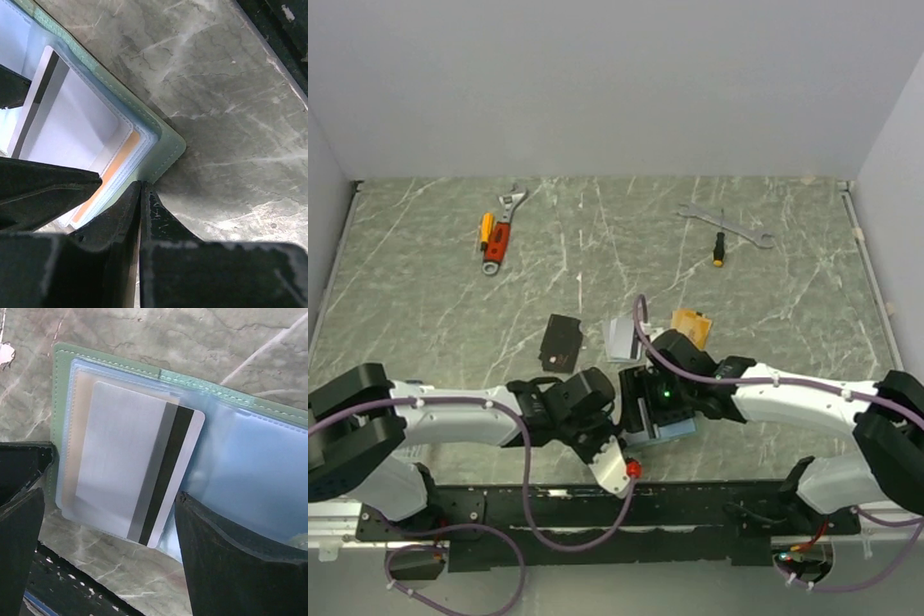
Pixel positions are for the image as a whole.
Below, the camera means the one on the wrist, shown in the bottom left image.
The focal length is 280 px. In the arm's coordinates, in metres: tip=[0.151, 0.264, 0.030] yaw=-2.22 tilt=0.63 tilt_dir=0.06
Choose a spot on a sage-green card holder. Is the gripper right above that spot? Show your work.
Sage-green card holder: at (290, 430)
Going straight down, the gripper lands at: (118, 484)
Gap right in the picture ≈ 0.079 m
Gap up in the picture ≈ 0.040 m
Picture right, in the arm's axes = (cos(yaw), sin(yaw)) = (cos(-2.22), sin(-2.22)) = (-0.605, -0.797)
Picture up, in the arm's axes = (-sin(yaw), cos(yaw)) = (0.797, -0.605)
Move = gap right × picture right + gap up × picture up = 0.079 × (-0.605, -0.797) + 0.040 × (0.797, -0.605) = (-0.016, -0.087) m
Goal = tip + move = (0.151, 0.264) + (-0.016, -0.087) = (0.135, 0.177) m
Distance to move = √((-0.016)² + (-0.087)²) = 0.088 m
Lined up (within 0.02 m)? 0.088 ≥ 0.02, so no
